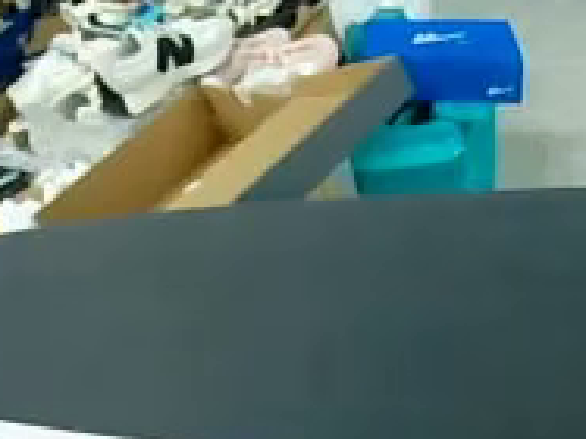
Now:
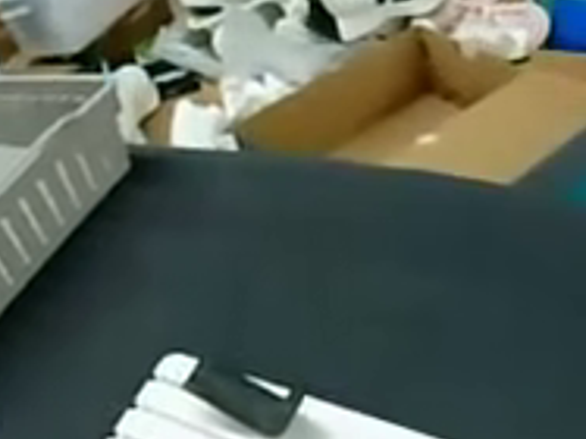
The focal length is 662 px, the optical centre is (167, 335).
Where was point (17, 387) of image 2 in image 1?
out of view
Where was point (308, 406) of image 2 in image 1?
[4, 427]
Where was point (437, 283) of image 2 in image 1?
[119, 307]
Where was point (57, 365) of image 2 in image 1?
out of view
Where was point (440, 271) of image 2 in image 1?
[123, 296]
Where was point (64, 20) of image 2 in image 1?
out of view
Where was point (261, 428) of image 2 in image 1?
out of view
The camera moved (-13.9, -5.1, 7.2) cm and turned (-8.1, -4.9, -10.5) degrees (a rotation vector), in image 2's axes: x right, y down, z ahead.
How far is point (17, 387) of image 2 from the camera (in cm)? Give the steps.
Match in image 1: out of view, so can't triangulate
Depth ≈ 41.7 cm
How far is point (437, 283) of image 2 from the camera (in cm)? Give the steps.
Match in image 1: (119, 307)
Lens distortion: too large to triangulate
Depth ≈ 35.4 cm
